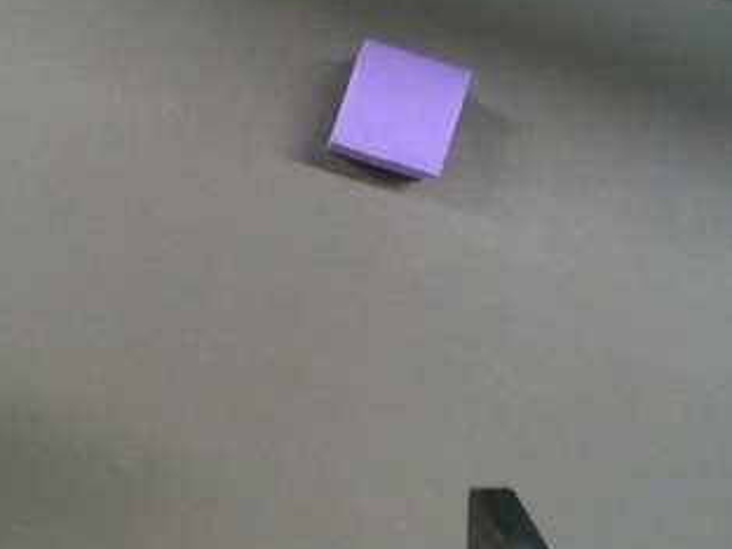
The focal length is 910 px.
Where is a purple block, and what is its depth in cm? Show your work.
Location: (407, 97)
Opposite edges: (381, 167), (419, 54)
Apparent size = sqrt((419 - 381)^2 + (167 - 54)^2) = 119 px
Actual size ≈ 6.5 cm
Depth = focal length * actual size / apparent size = 910 * 6.5 / 119 = 49.7 cm
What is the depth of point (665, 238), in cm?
54.7
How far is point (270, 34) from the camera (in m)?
0.559
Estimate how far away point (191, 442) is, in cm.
55.3
